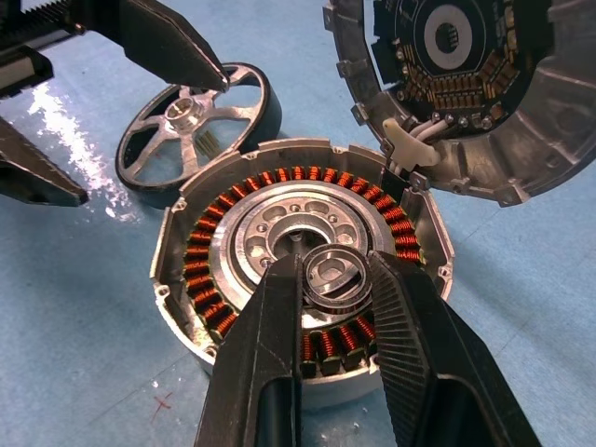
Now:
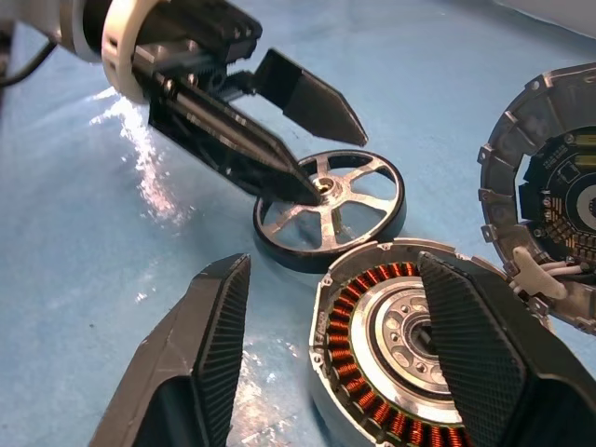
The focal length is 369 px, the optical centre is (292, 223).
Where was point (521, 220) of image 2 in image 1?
[383, 86]
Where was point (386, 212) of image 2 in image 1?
[250, 120]
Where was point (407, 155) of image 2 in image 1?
[300, 72]
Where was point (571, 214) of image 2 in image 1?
[423, 59]
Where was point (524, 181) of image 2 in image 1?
[376, 37]
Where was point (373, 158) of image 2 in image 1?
[239, 67]
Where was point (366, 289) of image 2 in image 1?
[231, 205]
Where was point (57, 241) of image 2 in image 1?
out of view
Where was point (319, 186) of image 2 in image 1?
[177, 110]
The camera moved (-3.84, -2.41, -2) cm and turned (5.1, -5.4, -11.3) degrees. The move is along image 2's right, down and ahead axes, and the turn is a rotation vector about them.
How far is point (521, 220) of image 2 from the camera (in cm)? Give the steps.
Match in image 1: (383, 86)
Lens distortion: small
With the camera's turn undone = (383, 86) rotated by (-5.1, 5.4, 11.3) degrees = (440, 142)
Shift in x = 440 − 521 = -81 px
Pixels from centre = 440 − 292 = 148 px
Depth = (focal length × move right − pixels from centre × move ahead) / shift = (369 × (-3.84) − 148 × (-2)) / (-81) = (-1416.96 − (-296)) / (-81) = -1120.96 / (-81) = 13.8 cm
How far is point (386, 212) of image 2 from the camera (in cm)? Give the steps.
Match in image 1: (250, 120)
Lens distortion: small
With the camera's turn undone = (250, 120) rotated by (-5.1, 5.4, 11.3) degrees = (303, 152)
Shift in x = 303 − 386 = -83 px
Pixels from centre = 303 − 292 = 11 px
Depth = (focal length × move right − pixels from centre × move ahead) / shift = (369 × (-3.84) − 11 × (-2)) / (-83) = (-1416.96 − (-22)) / (-83) = -1394.96 / (-83) = 16.8 cm
